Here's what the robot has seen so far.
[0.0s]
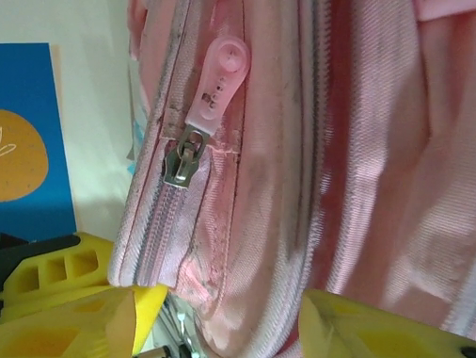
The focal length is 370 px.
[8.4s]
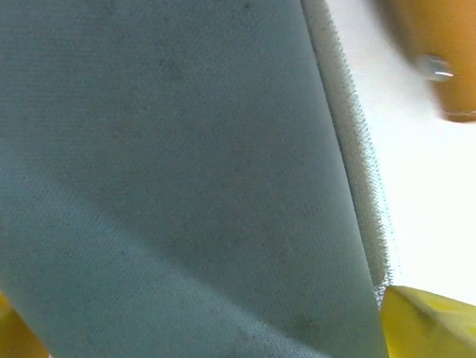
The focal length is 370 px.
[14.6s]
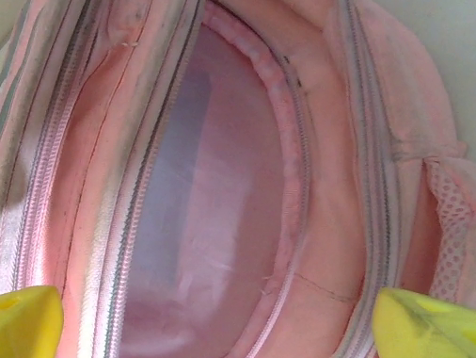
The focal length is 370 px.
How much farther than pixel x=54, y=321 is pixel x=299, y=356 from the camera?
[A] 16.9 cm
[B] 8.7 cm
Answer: [B] 8.7 cm
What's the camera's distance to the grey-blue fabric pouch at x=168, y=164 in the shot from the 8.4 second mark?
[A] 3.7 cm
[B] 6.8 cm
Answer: [B] 6.8 cm
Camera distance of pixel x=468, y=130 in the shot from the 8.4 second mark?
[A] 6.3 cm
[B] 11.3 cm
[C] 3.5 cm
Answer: [B] 11.3 cm
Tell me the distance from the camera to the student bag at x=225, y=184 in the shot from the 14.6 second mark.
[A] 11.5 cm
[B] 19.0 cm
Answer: [B] 19.0 cm
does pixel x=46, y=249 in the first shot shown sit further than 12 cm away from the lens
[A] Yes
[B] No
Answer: [A] Yes
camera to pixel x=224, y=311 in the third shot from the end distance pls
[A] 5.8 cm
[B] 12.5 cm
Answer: [B] 12.5 cm
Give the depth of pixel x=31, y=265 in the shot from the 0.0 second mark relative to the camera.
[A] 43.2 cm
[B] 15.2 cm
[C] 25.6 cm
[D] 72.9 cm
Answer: [B] 15.2 cm
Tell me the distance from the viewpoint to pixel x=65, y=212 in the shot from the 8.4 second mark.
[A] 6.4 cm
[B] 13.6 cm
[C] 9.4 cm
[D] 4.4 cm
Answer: [A] 6.4 cm
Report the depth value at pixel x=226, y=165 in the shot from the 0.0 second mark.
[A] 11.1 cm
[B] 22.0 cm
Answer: [A] 11.1 cm
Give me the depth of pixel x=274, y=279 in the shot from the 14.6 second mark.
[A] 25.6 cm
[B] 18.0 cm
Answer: [B] 18.0 cm
